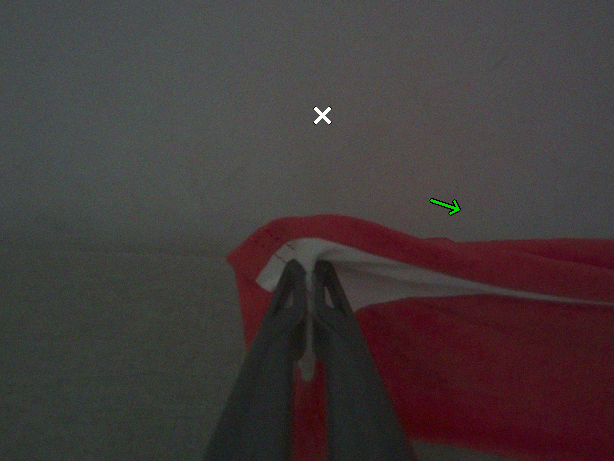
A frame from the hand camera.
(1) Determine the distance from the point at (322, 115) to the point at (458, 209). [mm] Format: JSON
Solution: {"result_mm": 173}
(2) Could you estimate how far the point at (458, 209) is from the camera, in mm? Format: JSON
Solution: {"result_mm": 317}
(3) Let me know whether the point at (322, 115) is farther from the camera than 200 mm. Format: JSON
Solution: {"result": true}
